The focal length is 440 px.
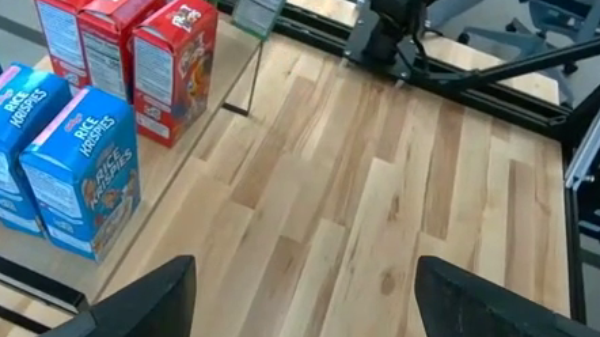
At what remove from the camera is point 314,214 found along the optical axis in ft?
1.997

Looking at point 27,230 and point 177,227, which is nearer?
point 27,230

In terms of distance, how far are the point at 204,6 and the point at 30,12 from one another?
1.968 m

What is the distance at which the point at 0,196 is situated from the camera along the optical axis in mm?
303

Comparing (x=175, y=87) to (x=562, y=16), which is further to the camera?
(x=562, y=16)

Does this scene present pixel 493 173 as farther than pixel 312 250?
Yes

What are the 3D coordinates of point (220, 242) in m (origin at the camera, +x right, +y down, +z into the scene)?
(-0.101, 0.094, 0.549)

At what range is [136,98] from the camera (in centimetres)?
40.0

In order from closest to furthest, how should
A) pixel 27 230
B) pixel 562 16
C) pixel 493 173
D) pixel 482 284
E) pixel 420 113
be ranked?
pixel 482 284
pixel 27 230
pixel 493 173
pixel 420 113
pixel 562 16

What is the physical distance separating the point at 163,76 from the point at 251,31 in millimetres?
120

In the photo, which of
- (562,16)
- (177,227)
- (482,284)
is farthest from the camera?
(562,16)

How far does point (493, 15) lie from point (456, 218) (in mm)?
2476

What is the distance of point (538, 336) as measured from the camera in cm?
6.7

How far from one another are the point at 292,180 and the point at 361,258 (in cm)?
14.9

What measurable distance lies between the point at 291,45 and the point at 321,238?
39.8cm

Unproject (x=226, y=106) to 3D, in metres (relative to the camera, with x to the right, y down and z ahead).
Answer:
(-0.117, -0.096, 0.692)

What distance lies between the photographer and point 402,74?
811 millimetres

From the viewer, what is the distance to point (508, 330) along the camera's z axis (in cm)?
7.2

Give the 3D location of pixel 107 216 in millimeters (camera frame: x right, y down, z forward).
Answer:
(-149, 37, 329)

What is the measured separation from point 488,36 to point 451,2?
39.6cm

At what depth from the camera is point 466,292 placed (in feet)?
0.278

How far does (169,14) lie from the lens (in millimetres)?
359

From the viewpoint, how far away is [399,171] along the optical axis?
0.695m
